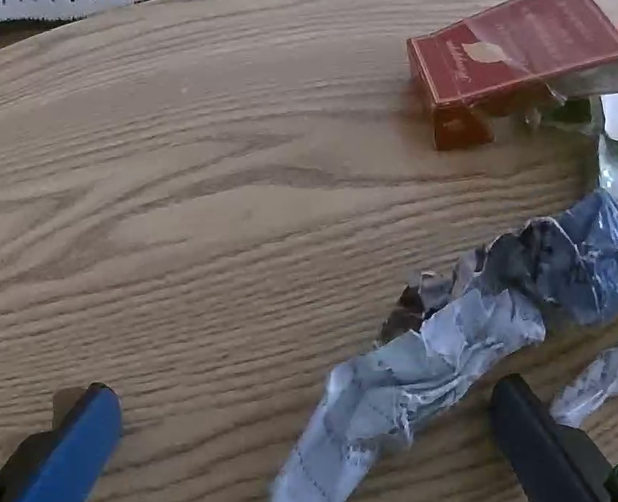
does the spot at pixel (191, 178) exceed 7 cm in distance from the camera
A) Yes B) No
A
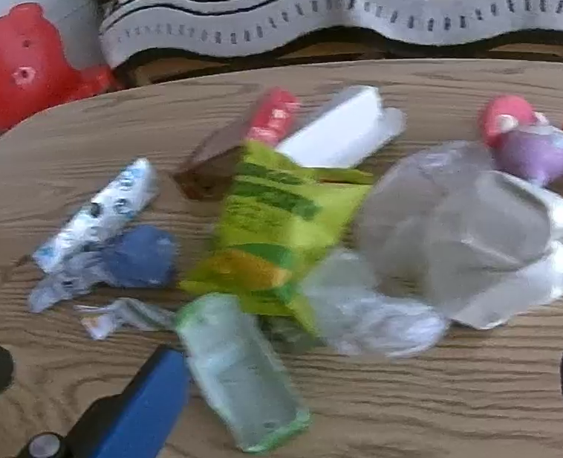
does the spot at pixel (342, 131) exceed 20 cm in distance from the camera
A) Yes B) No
A
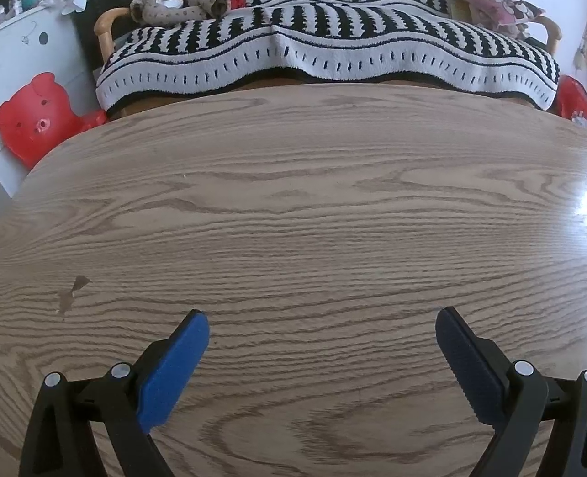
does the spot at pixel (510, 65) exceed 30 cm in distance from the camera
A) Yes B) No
A
